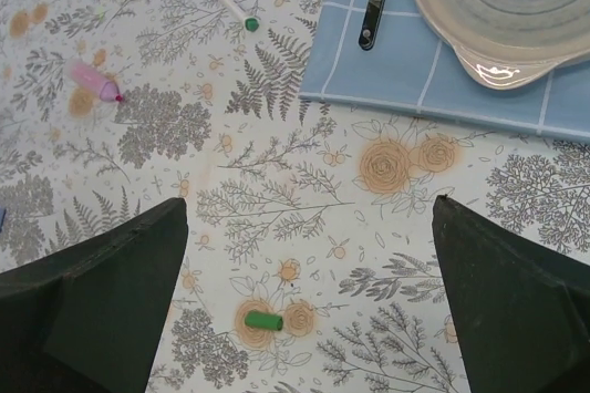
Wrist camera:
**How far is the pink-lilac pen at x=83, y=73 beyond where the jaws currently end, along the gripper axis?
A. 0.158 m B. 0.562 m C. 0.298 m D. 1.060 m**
C

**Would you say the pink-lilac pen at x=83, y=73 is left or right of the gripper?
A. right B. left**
B

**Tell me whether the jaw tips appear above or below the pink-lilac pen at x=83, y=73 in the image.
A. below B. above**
A

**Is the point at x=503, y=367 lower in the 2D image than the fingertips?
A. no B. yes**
B

